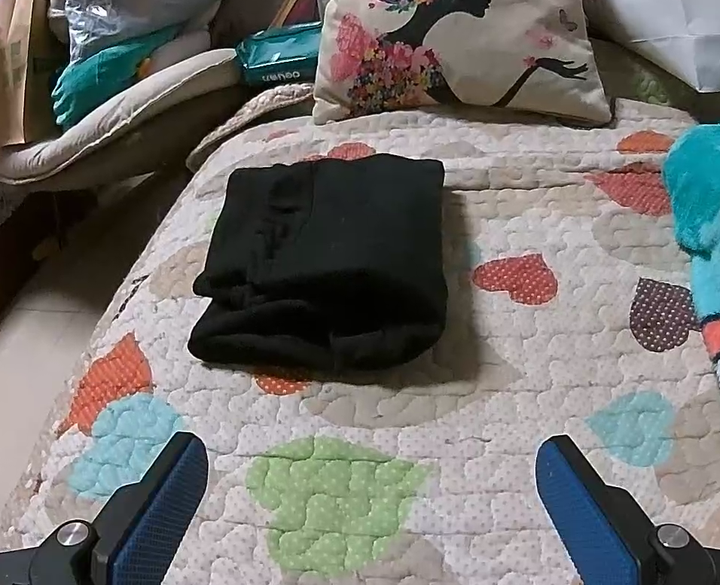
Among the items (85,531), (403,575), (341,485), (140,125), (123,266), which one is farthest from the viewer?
(123,266)

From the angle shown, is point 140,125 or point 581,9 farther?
point 140,125

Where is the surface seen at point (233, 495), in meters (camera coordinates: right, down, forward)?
(-0.069, 0.109, 0.227)

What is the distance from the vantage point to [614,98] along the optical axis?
1.649 ft

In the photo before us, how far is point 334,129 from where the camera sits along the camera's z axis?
542 mm

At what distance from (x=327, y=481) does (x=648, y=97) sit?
0.621 meters

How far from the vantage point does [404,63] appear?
49.9 cm

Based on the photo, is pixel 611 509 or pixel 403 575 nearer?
pixel 611 509

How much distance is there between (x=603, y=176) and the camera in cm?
39.2

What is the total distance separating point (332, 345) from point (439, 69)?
37.8cm

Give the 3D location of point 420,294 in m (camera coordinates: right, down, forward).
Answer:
(0.033, 0.001, 0.252)

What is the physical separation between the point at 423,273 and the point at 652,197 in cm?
26.4

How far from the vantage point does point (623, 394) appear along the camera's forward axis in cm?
24.0

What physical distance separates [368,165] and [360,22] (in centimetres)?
27.1

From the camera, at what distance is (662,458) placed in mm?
203

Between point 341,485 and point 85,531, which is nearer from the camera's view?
point 85,531

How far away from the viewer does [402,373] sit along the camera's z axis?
0.916ft

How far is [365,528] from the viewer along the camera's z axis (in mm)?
206

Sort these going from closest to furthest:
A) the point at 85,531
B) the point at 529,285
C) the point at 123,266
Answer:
the point at 85,531, the point at 529,285, the point at 123,266

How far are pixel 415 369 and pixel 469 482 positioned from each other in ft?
0.273

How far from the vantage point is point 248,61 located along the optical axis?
634 mm

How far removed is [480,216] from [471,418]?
19.9cm

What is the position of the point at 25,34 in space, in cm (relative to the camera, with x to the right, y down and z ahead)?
(-62.4, -48.8, 59.4)
